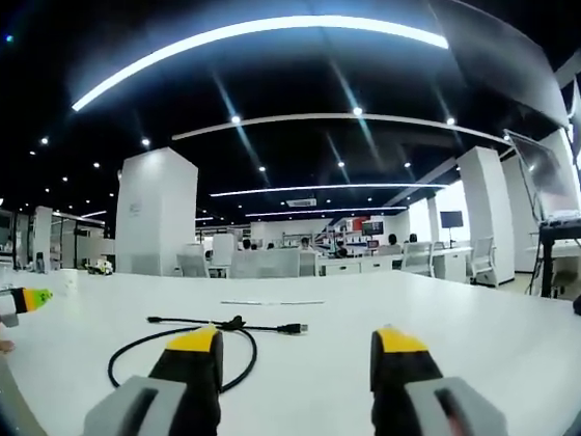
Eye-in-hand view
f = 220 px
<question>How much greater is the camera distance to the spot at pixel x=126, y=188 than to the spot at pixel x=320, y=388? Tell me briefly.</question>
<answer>It's 2.66 m deeper.</answer>
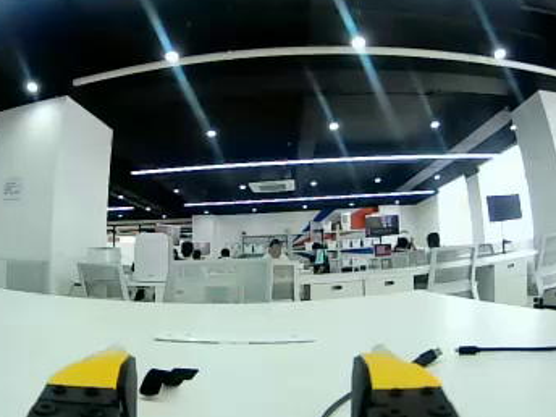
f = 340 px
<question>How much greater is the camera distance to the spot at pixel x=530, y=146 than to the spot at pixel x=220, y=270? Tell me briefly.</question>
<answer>It's 2.14 m deeper.</answer>
